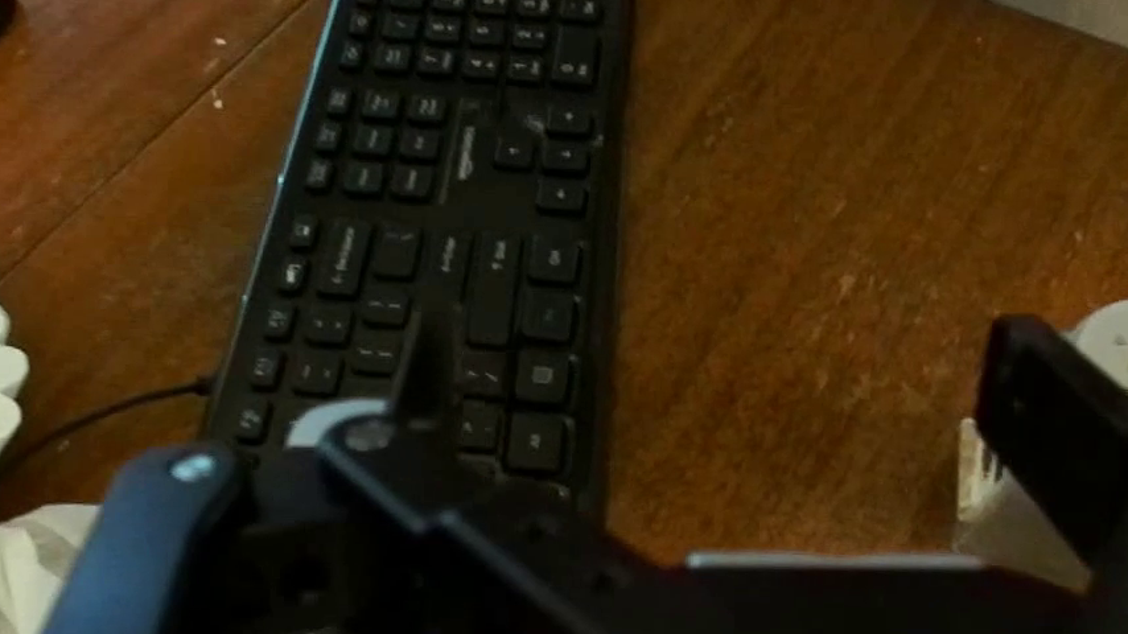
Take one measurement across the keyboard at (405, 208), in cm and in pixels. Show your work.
Physical size: about 13.3 cm
Opposite edges: (279, 188), (616, 242)
Size in the image = sqrt((616 - 279)^2 + (242 - 188)^2) = 341 px
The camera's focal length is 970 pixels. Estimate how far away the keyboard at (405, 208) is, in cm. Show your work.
Distance from the camera = focal length * physical size / size in the image = 970 * 13.3 / 341 = 37.8 cm
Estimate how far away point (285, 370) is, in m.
0.336
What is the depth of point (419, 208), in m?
0.373
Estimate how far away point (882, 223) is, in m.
0.376
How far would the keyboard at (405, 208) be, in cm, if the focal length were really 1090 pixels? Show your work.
Distance from the camera = focal length * physical size / size in the image = 1090 * 13.3 / 341 = 42.5 cm
